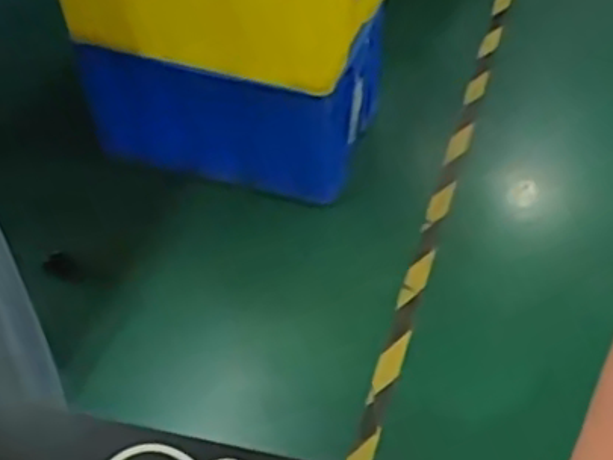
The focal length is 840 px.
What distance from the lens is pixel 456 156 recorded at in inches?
77.57

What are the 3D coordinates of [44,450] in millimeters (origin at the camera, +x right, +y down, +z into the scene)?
(-161, 139, 543)

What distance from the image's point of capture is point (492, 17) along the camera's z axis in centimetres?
233.3

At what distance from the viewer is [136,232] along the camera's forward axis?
1.849 m

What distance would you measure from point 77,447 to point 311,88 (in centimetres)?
128.0

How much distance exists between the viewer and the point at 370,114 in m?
1.969

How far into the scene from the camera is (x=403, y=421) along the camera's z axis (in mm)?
1437

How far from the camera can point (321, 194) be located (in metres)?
1.929

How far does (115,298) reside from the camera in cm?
179.6

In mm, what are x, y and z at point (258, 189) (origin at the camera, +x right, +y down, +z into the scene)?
(-97, -83, 1902)

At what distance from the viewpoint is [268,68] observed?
67.54 inches

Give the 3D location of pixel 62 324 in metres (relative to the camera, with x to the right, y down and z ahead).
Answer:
(-0.475, 0.194, 1.752)

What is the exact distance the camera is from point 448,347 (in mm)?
1583
